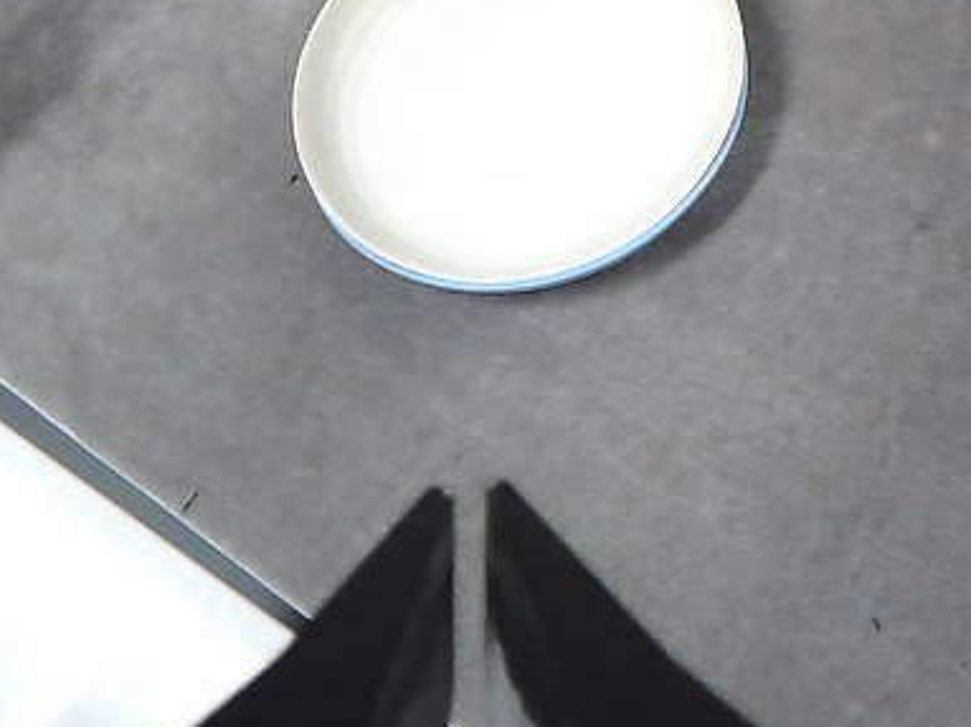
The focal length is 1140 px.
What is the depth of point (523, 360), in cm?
46.6
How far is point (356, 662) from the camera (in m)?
0.085
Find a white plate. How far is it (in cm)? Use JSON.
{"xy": [520, 89], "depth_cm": 52.0}
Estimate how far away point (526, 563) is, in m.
0.101
